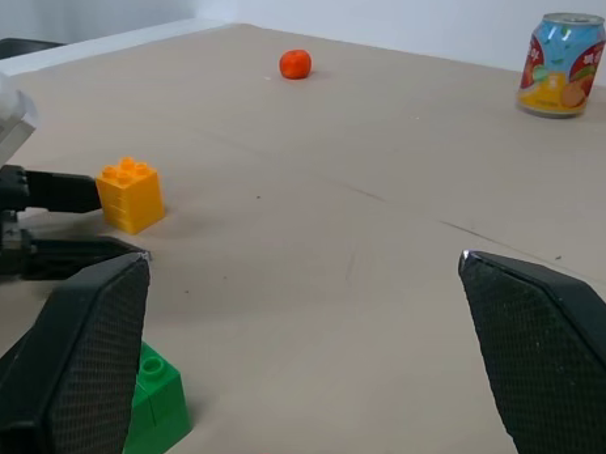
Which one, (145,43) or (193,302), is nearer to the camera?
(193,302)

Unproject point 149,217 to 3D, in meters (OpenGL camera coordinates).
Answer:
(-0.103, 0.006, -0.343)

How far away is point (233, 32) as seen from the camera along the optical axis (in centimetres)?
88.4

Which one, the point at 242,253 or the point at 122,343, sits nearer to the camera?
the point at 122,343

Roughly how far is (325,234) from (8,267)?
185 millimetres

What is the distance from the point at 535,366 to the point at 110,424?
6.3 centimetres

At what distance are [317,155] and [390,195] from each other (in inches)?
3.50

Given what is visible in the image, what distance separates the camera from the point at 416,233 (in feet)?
1.115

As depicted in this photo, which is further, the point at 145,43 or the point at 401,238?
the point at 145,43

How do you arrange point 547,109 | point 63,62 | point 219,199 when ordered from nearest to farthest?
point 219,199, point 547,109, point 63,62

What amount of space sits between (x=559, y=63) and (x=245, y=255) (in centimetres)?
38.3

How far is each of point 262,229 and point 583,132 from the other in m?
0.317

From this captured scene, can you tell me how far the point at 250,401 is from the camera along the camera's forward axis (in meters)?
0.222

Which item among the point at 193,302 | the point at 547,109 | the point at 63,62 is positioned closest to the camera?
the point at 193,302

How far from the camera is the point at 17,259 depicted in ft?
0.833

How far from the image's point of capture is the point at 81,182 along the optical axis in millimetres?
328

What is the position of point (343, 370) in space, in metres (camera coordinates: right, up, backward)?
(0.018, -0.064, -0.238)

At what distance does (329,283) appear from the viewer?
0.293 metres

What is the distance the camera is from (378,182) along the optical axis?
403mm

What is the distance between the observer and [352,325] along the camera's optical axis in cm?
26.4

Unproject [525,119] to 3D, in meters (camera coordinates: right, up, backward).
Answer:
(0.209, 0.102, -0.509)

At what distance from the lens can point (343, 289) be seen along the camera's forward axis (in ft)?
0.947

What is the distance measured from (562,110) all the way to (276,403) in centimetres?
44.5
